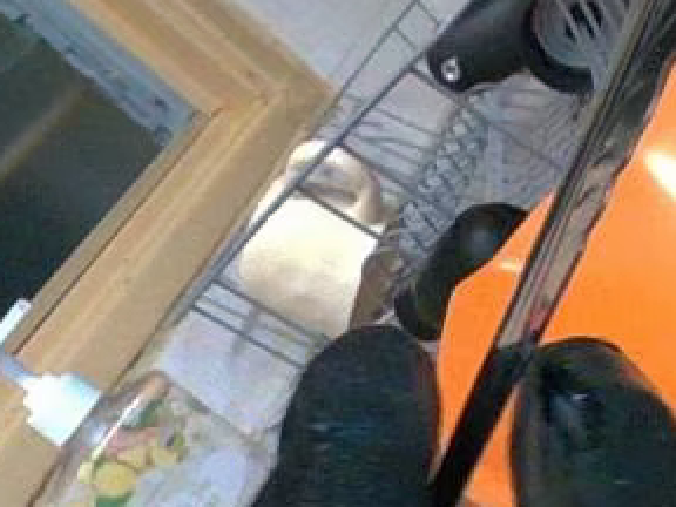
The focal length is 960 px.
| distance from camera to pixel x=456, y=259 | 0.385 metres |
| camera-to-pixel x=221, y=245 distance | 0.632 metres |
| pixel x=315, y=261 z-depth | 0.506 metres |
| camera-to-pixel x=170, y=146 distance | 0.711 metres |
| pixel x=137, y=444 or pixel x=341, y=62 farther away | pixel x=341, y=62 |
